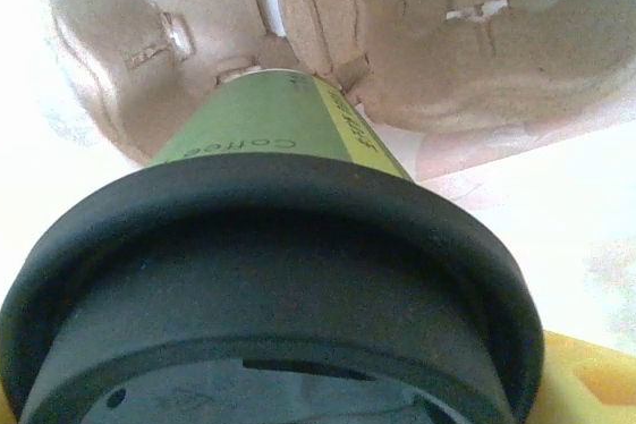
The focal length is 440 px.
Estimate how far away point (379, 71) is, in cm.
15.7
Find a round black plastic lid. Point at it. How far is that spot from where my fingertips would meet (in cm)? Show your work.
Where the fingertips would meet: pixel (281, 339), depth ≈ 9.3 cm
Round black plastic lid: pixel (276, 256), depth ≈ 5.2 cm
Ahead = object depth - fingertip depth = 5.2 - 9.3 = -4.1 cm
Right of the fingertips ≈ -0.1 cm
Down from the fingertips ≈ -2.5 cm
Straight-line distance = √(ahead² + right² + down²) = √((-4.1)² + (-0.1)² + (-2.5)²) = 4.8 cm
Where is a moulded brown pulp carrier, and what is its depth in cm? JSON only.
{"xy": [457, 30], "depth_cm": 14.9}
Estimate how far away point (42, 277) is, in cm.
6.0
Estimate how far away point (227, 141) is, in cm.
7.7
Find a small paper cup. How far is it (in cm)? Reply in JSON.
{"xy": [264, 132], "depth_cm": 8.0}
